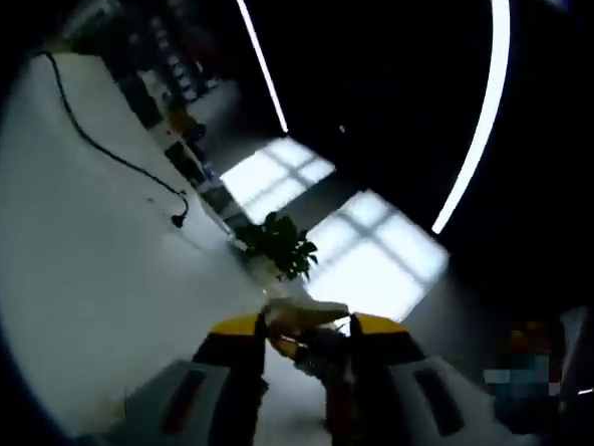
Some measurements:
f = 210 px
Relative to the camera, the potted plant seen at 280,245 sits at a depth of 1065 millimeters.
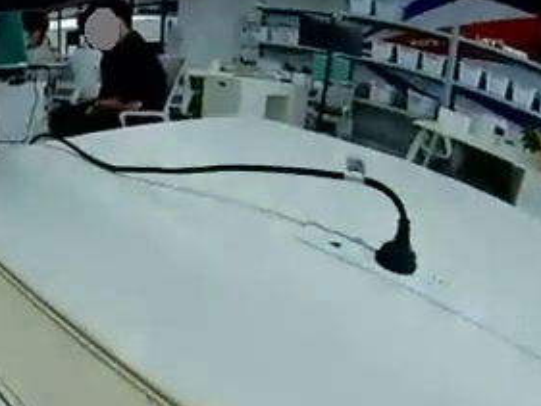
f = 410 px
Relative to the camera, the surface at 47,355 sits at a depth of 163 millimeters.
